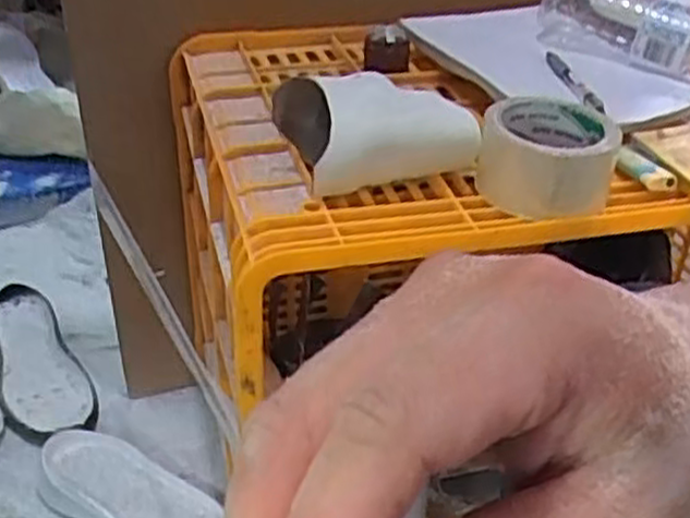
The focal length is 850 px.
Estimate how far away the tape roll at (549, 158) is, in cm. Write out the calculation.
Endpoints: (477, 158), (617, 158)
True size ≈ 10.3 cm
Size in pixels = 617 - 477 = 140 px
Distance from the camera = focal length · true size / size in pixels = 850 · 10.3 / 140 = 62.5 cm
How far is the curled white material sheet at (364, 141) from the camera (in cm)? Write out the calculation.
Endpoints: (279, 132), (477, 117)
True size ≈ 14.9 cm
Size in pixels = √((477 - 279)² + (132 - 117)²) = 199 px
Distance from the camera = focal length · true size / size in pixels = 850 · 14.9 / 199 = 63.6 cm
